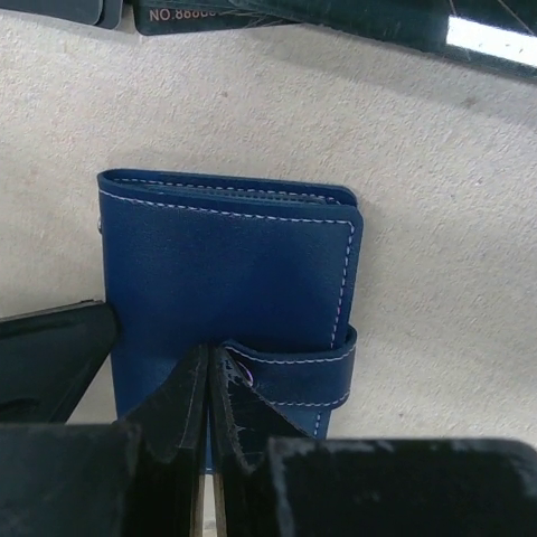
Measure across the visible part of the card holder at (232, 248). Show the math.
Actual size ~ 7.4 cm
Opposite edges: (106, 293), (348, 312)
Apparent size = sqrt((348 - 106)**2 + (312 - 293)**2) = 243 px
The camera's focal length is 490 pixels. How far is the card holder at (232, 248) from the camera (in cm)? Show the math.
Depth = focal length * actual size / apparent size = 490 * 7.4 / 243 = 14.9 cm
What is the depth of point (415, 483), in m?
0.031
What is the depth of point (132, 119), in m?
0.141
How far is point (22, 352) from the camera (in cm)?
13.3
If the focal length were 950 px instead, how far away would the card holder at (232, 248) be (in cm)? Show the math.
Depth = focal length * actual size / apparent size = 950 * 7.4 / 243 = 28.9 cm
